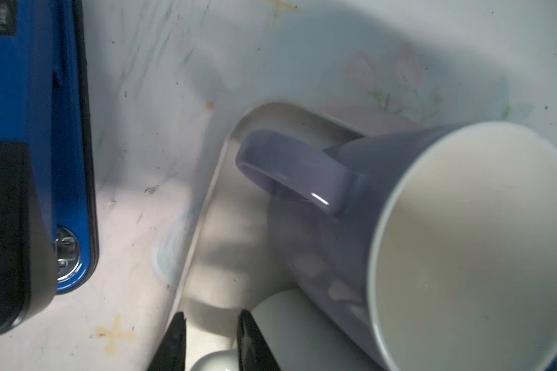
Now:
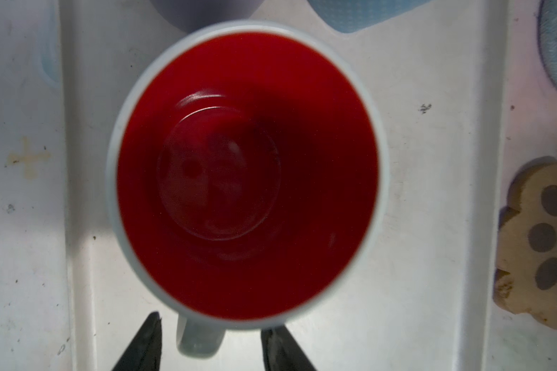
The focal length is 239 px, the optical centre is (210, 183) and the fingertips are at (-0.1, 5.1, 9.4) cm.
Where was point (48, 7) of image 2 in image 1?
[181, 207]
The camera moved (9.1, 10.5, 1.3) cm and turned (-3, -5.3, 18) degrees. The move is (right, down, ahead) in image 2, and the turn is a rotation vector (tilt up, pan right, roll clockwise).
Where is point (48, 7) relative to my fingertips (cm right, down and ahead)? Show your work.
Same point in image 1: (181, 207)
Lens distortion: small
Corrected for the turn = (181, 207) rotated by (3, 5.3, -18) degrees = (210, 199)
Parallax in y = 199 - 7 = 192 px
Pixels from centre = 199 - 183 = 16 px
Depth = (focal length × move down - pixels from centre × move ahead) / parallax = (239 × 10.5 - 16 × 1.3) / 192 = (2509.5 - 20.8) / 192 = 2488.7 / 192 = 13.0 cm
Right of the camera ≈ -8.8 cm
Down from the camera ≈ -9.0 cm
Offset = (right, down, depth) - fingertips = (-8.8, -9.0, 13.0) - (-0.1, 5.1, 9.4) = (-8.7, -14.1, 3.6) cm
Between the fingers? no
